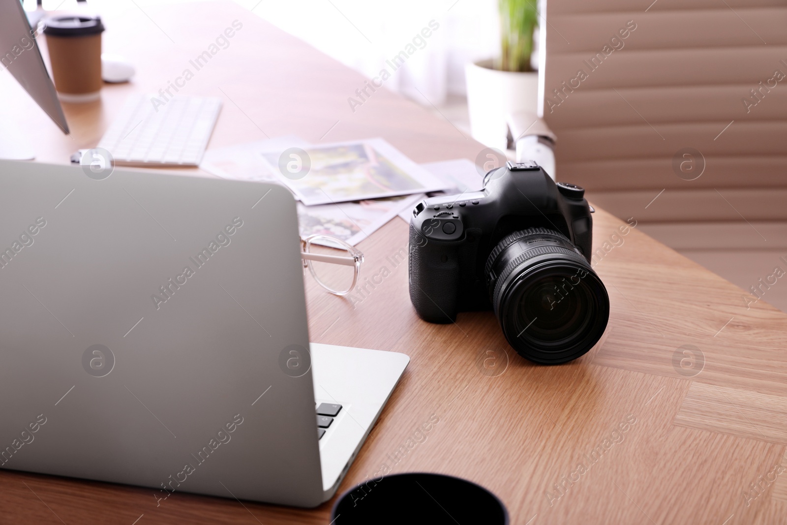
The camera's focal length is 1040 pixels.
### Not the length, the width: how wide is the camera lens at (545,296)? Answer in a sentence.
The span of the camera lens at (545,296) from edge to edge is 0.084 meters.

### Does the dslr camera at (511,261) measure less than 0.3 meters from side to side? (yes/no)
Yes

### The dslr camera at (511,261) vs the white flower pot at (498,100), which is nearer the lens? Answer in a sentence.
Of the dslr camera at (511,261) and the white flower pot at (498,100), the shallower in depth is the dslr camera.

